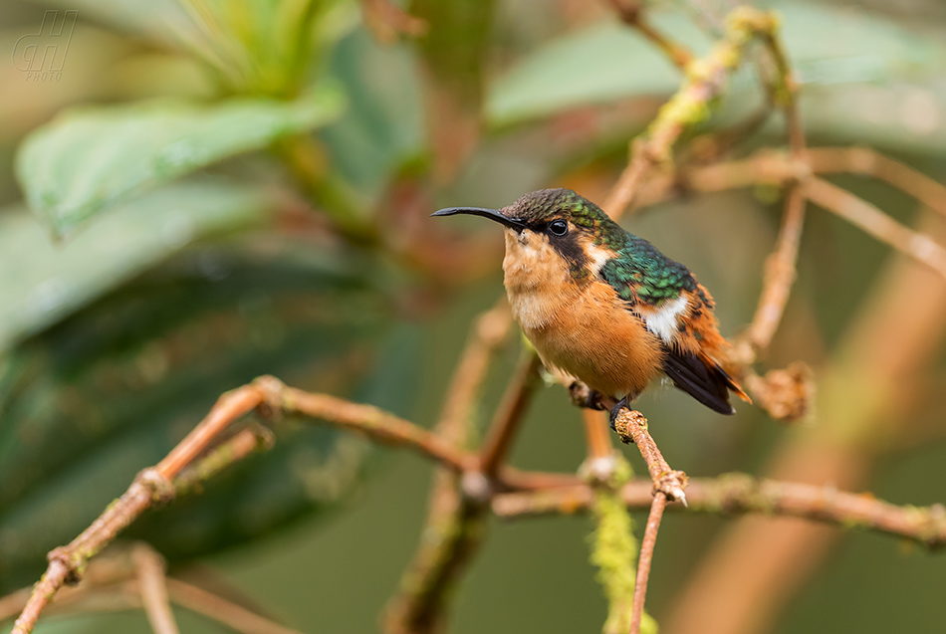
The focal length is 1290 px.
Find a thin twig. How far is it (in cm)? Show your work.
Location: (446, 481)
Opposite edges: (410, 630), (503, 299)
Span in the image = √((503 − 410)² + (630 − 299)²) = 344 px
Actual span ≈ 8.0 cm
Depth = focal length × actual span / span in the image = 1290 × 8.0 / 344 = 30.0 cm
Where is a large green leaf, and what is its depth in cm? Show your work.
Location: (147, 147)
Opposite edges: (22, 180), (342, 97)
Span in the image = √((342 − 22)² + (180 − 97)²) = 331 px
Actual span ≈ 7.0 cm
Depth = focal length × actual span / span in the image = 1290 × 7.0 / 331 = 27.3 cm
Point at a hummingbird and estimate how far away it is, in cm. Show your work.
Location: (605, 302)
Opposite edges: (441, 209), (734, 412)
Span in the image = √((734 − 441)² + (412 − 209)²) = 356 px
Actual span ≈ 5.9 cm
Depth = focal length × actual span / span in the image = 1290 × 5.9 / 356 = 21.4 cm
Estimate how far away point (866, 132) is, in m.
0.368
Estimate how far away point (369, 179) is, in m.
0.378
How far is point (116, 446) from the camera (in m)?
0.319
